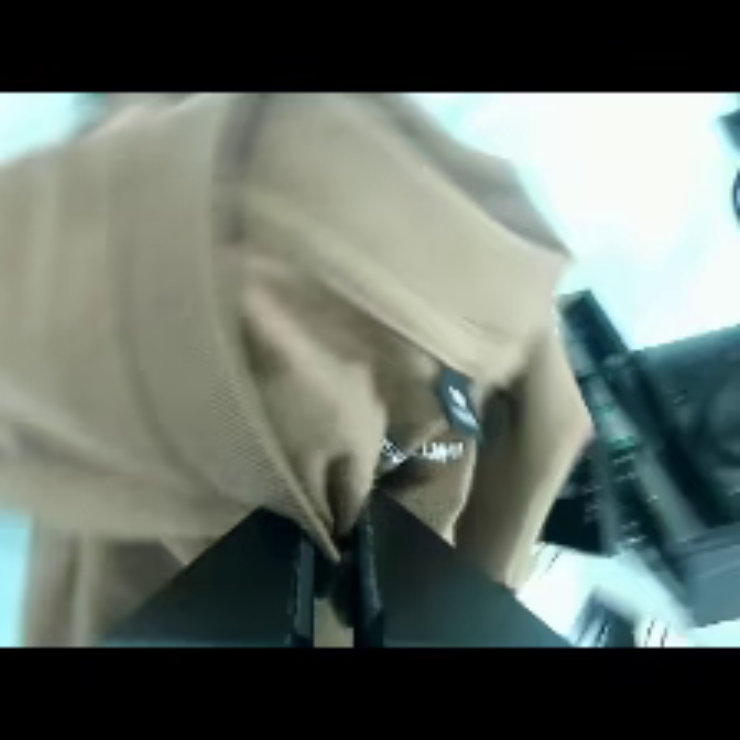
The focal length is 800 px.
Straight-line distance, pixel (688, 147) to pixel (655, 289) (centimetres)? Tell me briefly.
Looks like 13 cm.
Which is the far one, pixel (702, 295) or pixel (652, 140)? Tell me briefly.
Pixel (702, 295), by depth.
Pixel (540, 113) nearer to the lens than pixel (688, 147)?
yes
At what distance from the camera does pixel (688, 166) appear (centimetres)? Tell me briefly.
70 cm.
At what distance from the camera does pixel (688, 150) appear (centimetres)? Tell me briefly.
Roughly 70 cm from the viewpoint.
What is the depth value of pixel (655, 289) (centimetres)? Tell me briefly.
Around 68 cm.
